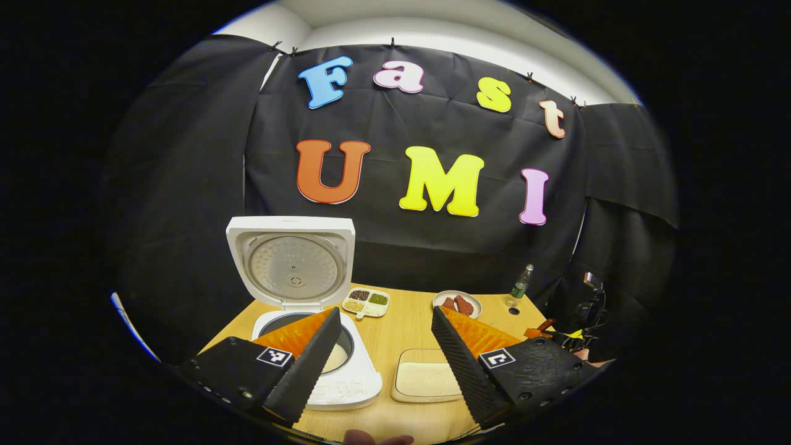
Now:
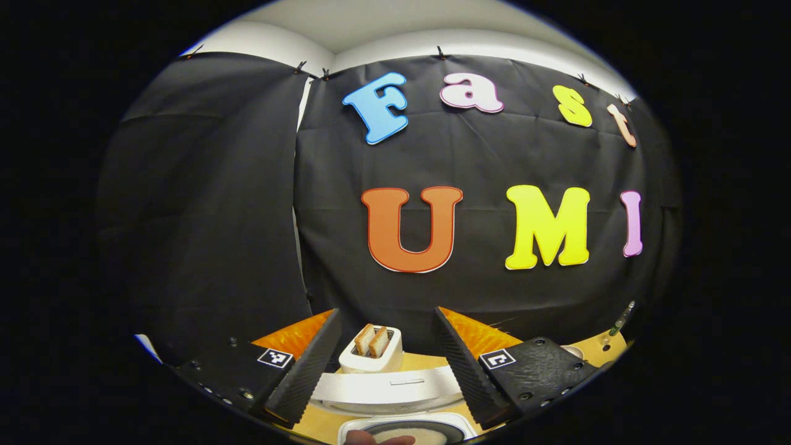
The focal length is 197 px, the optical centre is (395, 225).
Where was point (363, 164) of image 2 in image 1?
[302, 122]
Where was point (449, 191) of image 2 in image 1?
[360, 145]
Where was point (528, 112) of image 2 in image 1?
[443, 95]
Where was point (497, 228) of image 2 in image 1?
[395, 175]
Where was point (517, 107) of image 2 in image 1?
[435, 90]
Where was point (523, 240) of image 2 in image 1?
[415, 187]
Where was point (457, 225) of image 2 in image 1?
[363, 170]
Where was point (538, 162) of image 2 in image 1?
[439, 131]
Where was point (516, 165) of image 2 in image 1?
[418, 131]
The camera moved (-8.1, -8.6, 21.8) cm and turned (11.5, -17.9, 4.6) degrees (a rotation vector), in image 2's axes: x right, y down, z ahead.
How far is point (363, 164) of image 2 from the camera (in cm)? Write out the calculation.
Match in image 1: (302, 122)
Lens distortion: too large to triangulate
Estimated depth ≈ 59.8 cm
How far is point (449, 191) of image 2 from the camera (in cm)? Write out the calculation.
Match in image 1: (360, 145)
Lens distortion: too large to triangulate
Estimated depth ≈ 53.8 cm
